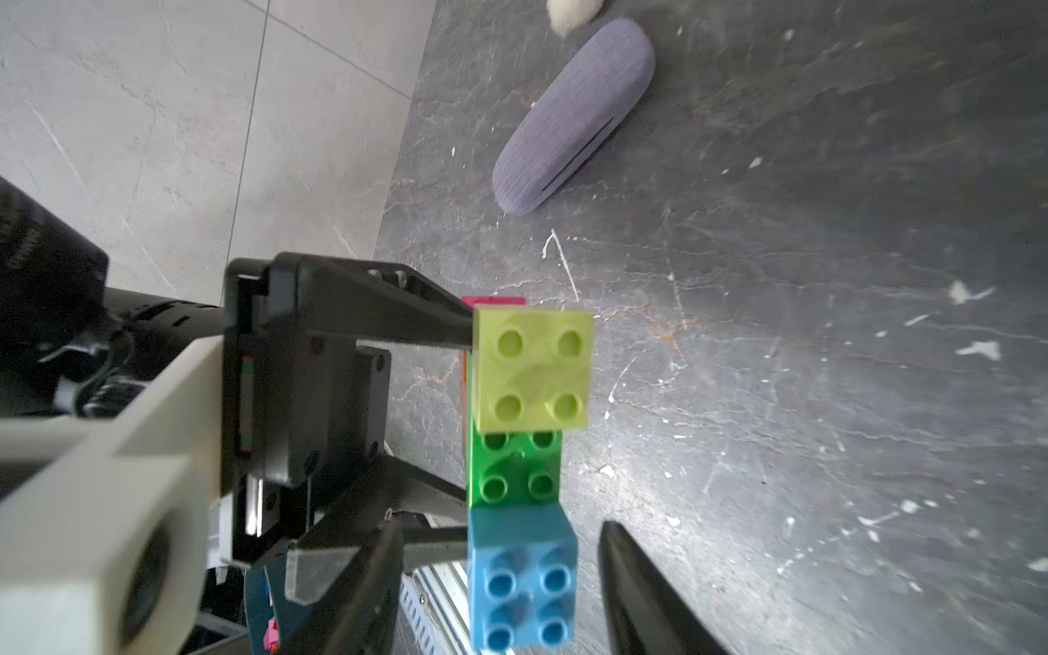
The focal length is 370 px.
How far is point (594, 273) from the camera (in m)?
0.30
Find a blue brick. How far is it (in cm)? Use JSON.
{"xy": [523, 577], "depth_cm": 10.5}
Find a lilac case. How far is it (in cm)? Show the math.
Pixel: (572, 113)
Opposite edges: (543, 93), (602, 145)
Apparent size = sqrt((602 - 543)**2 + (145 - 93)**2) = 79 px
Actual size ~ 6.3 cm
Depth = focal length * actual size / apparent size = 370 * 6.3 / 79 = 29.5 cm
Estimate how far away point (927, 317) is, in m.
0.17
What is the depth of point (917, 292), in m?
0.17
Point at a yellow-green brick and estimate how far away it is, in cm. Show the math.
Pixel: (533, 368)
Opposite edges: (530, 432), (534, 307)
Apparent size = sqrt((534 - 530)**2 + (432 - 307)**2) = 125 px
Actual size ~ 3.1 cm
Depth = focal length * actual size / apparent size = 370 * 3.1 / 125 = 9.2 cm
